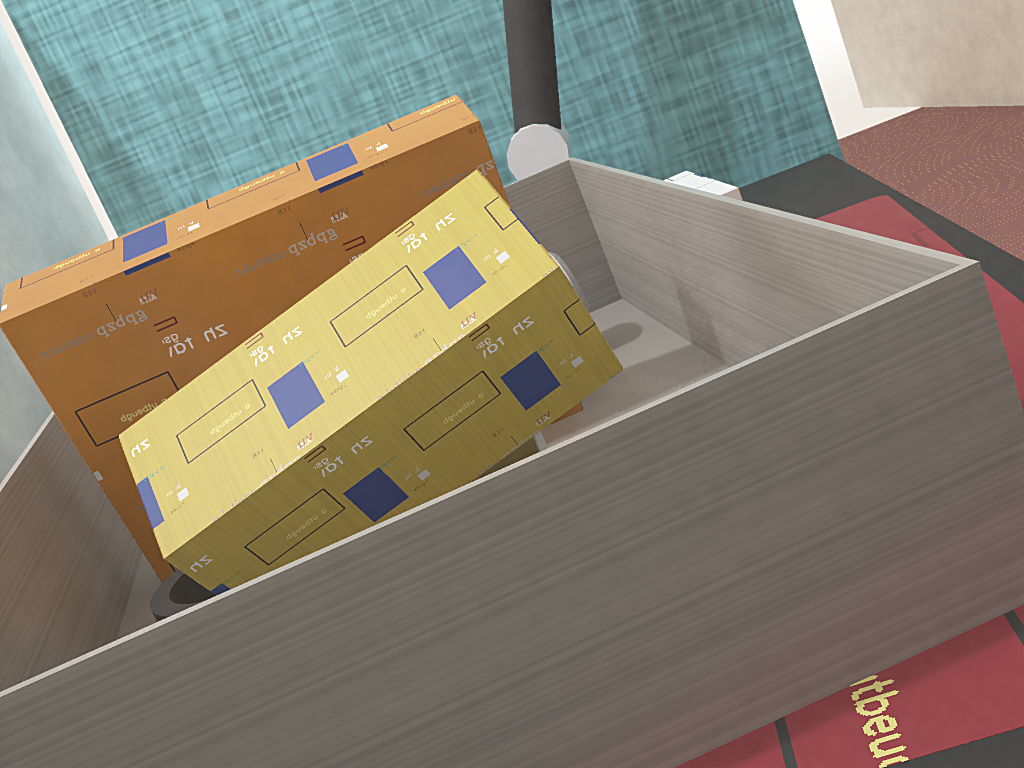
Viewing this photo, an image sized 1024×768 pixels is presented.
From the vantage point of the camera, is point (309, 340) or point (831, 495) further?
point (309, 340)

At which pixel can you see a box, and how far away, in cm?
[369, 394], 48.6 cm

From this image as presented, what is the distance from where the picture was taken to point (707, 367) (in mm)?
783

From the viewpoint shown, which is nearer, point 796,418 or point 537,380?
point 796,418

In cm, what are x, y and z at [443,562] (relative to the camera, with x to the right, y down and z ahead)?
(-2.1, 5.6, 40.0)

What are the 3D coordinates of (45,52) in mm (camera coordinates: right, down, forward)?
(-439, -312, 1209)

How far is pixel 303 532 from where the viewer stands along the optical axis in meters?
0.510

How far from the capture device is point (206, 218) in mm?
705

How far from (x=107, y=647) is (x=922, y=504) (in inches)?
10.37

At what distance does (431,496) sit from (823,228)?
0.193m

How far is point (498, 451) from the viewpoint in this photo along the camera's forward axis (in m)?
0.532

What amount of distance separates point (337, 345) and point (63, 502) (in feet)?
1.070

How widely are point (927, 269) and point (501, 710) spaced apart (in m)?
0.206

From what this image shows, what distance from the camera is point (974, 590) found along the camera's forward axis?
43.5 centimetres

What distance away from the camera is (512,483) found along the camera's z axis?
398mm

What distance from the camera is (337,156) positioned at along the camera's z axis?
2.359 ft

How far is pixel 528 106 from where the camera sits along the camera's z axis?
1112 mm

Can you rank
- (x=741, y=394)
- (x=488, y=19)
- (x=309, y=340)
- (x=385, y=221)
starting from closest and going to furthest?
(x=741, y=394), (x=309, y=340), (x=385, y=221), (x=488, y=19)
